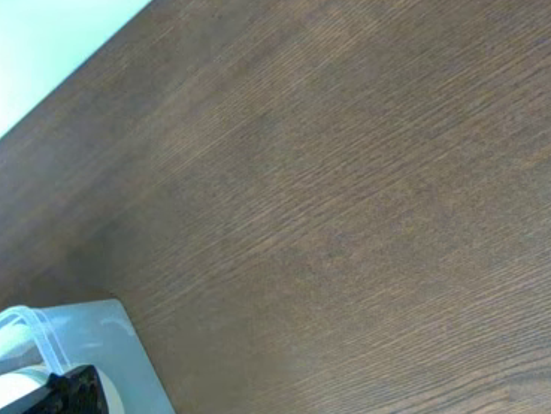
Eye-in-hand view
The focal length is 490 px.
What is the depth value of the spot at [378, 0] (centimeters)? 35.1 centimeters
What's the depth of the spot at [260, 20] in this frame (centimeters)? 39.8 centimeters
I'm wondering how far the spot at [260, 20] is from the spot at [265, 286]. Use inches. 8.5 inches
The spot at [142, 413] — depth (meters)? 0.410 meters
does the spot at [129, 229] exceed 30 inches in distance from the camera No
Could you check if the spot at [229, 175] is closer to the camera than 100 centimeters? Yes
